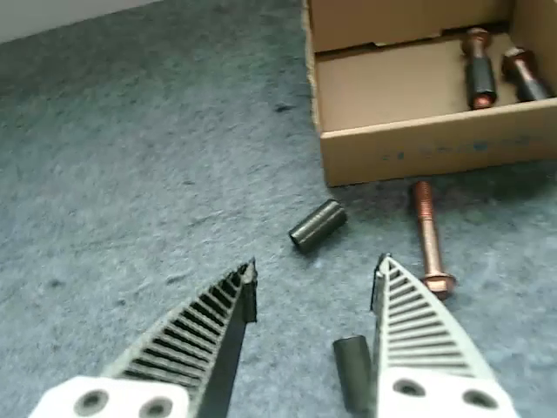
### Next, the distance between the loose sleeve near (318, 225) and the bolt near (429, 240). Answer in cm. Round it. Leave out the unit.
6

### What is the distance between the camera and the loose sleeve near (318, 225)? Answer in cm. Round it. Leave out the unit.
23

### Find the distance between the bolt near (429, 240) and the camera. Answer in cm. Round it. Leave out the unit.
22

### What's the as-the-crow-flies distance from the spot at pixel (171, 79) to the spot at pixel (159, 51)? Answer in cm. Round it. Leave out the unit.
5

